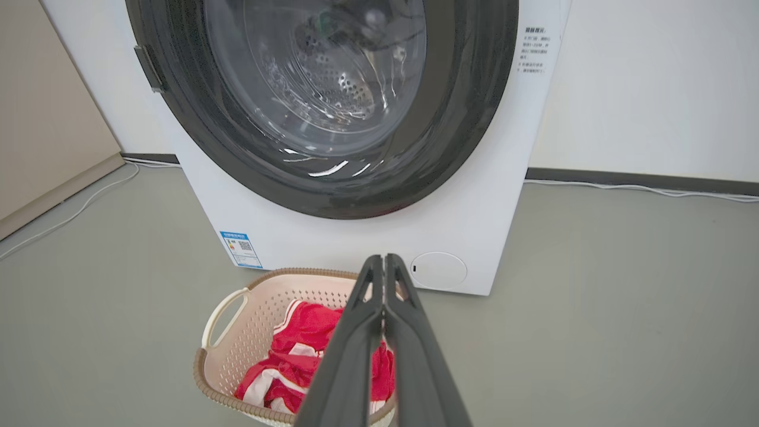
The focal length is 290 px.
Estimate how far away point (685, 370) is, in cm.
52.0
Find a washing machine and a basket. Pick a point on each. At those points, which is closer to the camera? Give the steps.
Washing machine: pixel (354, 104), depth ≈ 47.2 cm
Basket: pixel (322, 286), depth ≈ 56.3 cm
Depths: 47.2 < 56.3
Answer: washing machine
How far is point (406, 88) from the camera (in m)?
0.421
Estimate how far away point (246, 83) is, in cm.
47.2
